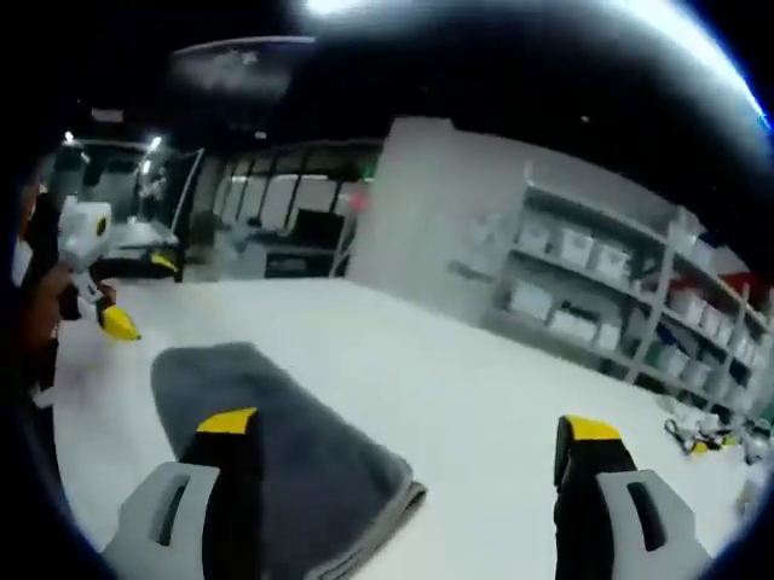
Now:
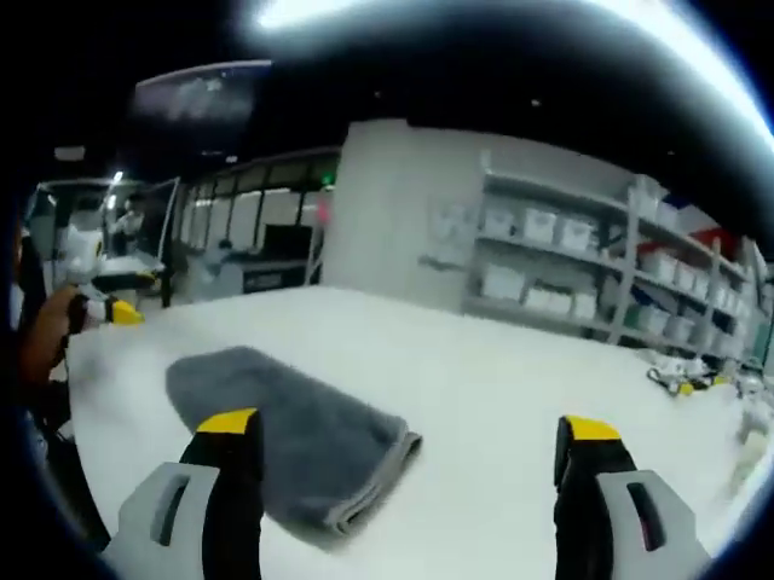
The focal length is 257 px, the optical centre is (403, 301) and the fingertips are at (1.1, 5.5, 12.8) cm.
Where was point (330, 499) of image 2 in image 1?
[312, 557]
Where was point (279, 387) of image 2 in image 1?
[277, 401]
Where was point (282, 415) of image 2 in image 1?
[278, 437]
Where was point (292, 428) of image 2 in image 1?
[286, 457]
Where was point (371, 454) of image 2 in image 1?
[368, 502]
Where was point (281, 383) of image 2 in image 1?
[279, 397]
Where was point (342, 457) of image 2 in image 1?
[336, 500]
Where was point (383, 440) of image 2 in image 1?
[383, 486]
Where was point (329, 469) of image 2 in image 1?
[316, 517]
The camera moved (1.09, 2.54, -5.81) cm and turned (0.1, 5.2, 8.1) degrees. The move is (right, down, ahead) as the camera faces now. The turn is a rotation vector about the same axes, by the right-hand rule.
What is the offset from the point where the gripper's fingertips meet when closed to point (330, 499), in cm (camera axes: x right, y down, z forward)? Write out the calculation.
Match in image 1: (312, 557)
Lens distortion: too large to triangulate
Depth by eye ≈ 15.7 cm
Right of the camera ≈ -6.0 cm
Down from the camera ≈ 16.1 cm
From the fingertips = (right, down, depth) − fingertips = (-6.0, 16.1, 15.7) − (1.1, 5.5, 12.8) = (-7.1, 10.6, 2.9) cm
Between the fingers? no
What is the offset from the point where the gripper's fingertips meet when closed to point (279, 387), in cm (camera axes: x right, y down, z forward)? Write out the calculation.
Match in image 1: (277, 401)
Lens distortion: too large to triangulate
Depth by eye ≈ 29.8 cm
Right of the camera ≈ -16.4 cm
Down from the camera ≈ 11.3 cm
From the fingertips = (right, down, depth) − fingertips = (-16.4, 11.3, 29.8) − (1.1, 5.5, 12.8) = (-17.5, 5.8, 17.0) cm
Between the fingers? no
